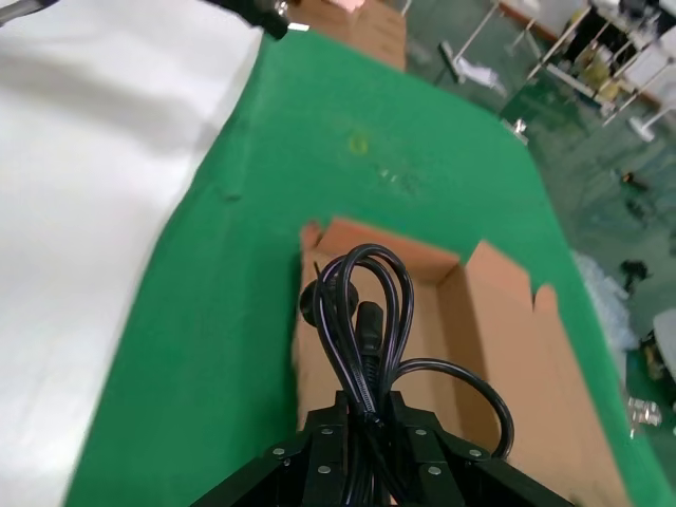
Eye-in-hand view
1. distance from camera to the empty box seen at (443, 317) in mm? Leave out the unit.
508
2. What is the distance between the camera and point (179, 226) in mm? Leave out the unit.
417
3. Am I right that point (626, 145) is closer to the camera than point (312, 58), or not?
No.
